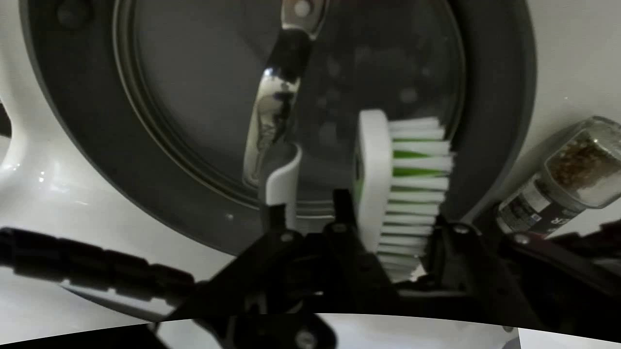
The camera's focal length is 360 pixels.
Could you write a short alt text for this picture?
A robot gripper with a white and green bristled brush in front of a dark round pan on a white surface.
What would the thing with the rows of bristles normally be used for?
It is a brush, normally used for scrubbing things clean.
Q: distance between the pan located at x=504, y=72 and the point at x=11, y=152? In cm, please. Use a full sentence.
The Euclidean distance from the pan located at x=504, y=72 to the point at x=11, y=152 measures 35.9 centimeters.
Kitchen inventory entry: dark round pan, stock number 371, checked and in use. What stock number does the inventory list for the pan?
Stock number 371
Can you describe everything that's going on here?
A gripper's black fingers reach in from the bottom of the view, with a white and green brush among them. Behind is a large dark round pan on a glossy white surface, with a shiny metal handle-like piece over it. A small glass jar with brown contents lies to the right, and a black wrapped cable runs along the lower left.
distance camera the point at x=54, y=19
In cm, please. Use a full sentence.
Looking through the camera, the point at x=54, y=19 is about 14.5 centimeters away.
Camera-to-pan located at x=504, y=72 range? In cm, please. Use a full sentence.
The distance from the camera to the pan located at x=504, y=72 is 13.6 centimeters.
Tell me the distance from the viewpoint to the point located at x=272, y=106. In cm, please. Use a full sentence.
In this image, the depth of the point located at x=272, y=106 is roughly 14.0 centimeters.
